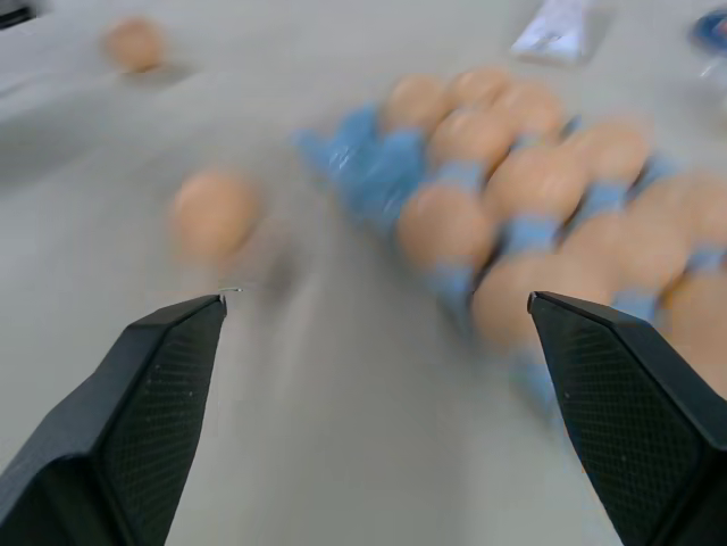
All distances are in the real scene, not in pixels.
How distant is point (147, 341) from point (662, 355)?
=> 80 millimeters
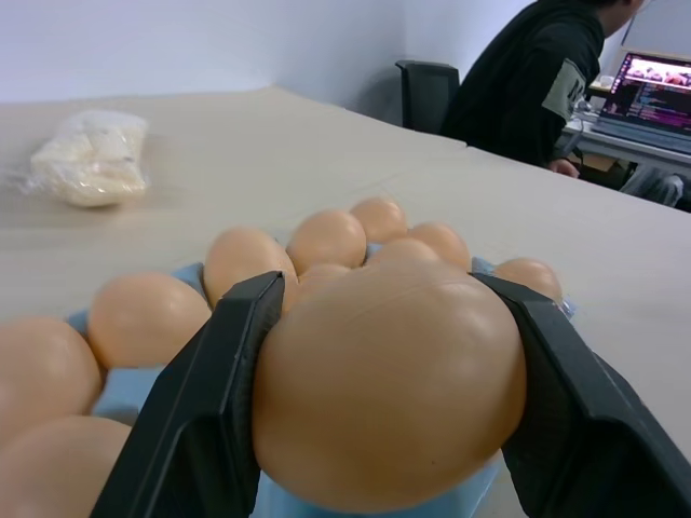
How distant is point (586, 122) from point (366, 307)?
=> 1281 millimeters
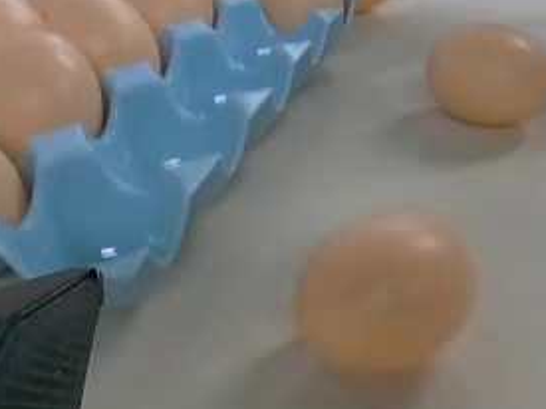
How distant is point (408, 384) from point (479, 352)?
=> 23 millimeters
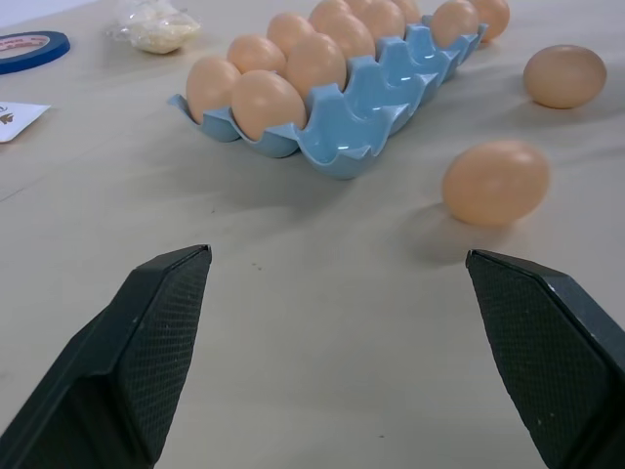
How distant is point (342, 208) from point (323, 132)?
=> 47 millimeters
